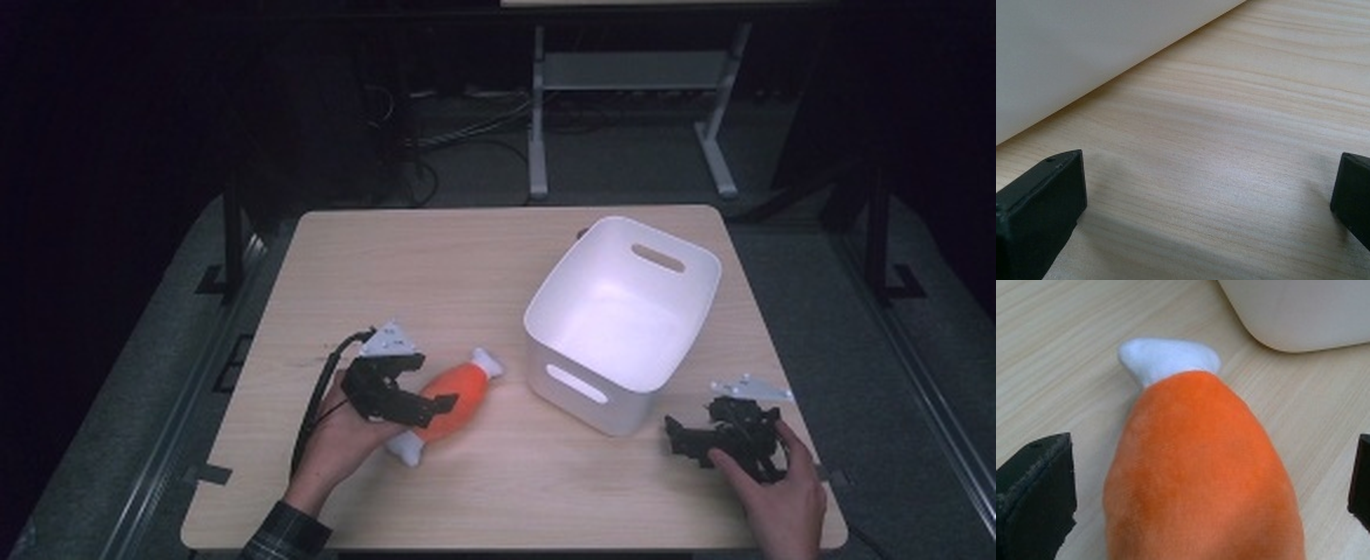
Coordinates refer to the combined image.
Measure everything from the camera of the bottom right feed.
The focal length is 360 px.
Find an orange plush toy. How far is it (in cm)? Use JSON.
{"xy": [1203, 497], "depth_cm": 11.9}
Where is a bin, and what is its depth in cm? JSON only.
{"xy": [1360, 282], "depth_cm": 17.2}
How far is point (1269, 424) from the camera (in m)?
0.197
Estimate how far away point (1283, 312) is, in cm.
19.0
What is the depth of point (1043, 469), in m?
0.078
